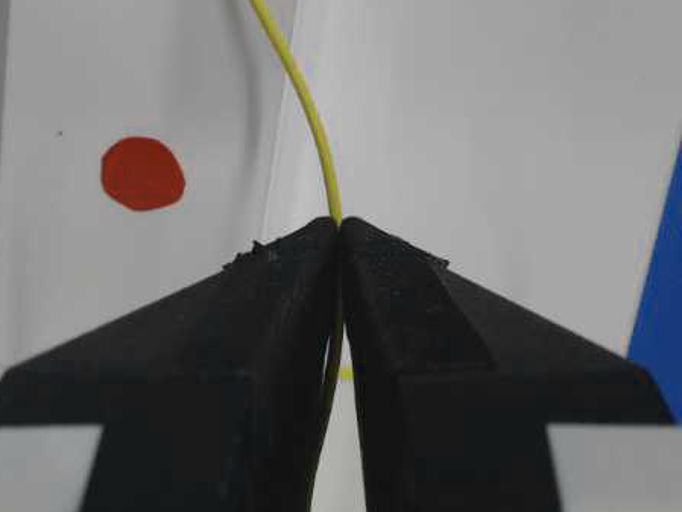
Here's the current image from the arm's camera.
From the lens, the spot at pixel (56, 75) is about 0.181 metres away.
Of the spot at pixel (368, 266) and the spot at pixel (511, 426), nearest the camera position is the spot at pixel (511, 426).
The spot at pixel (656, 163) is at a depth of 0.218 metres.
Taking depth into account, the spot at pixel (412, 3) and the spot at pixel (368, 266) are 0.097 metres apart.
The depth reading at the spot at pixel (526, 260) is 0.223 metres.
